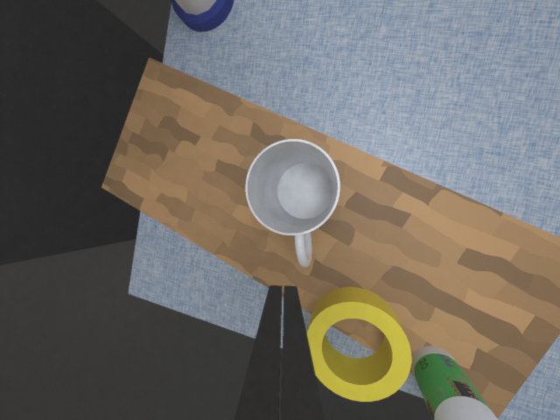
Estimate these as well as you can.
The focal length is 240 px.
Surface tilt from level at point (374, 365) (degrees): 90
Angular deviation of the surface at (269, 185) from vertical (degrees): 6
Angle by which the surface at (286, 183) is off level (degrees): 0
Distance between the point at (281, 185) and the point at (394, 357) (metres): 0.24
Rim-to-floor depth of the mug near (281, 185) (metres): 0.09
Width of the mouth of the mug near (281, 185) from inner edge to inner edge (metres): 0.09
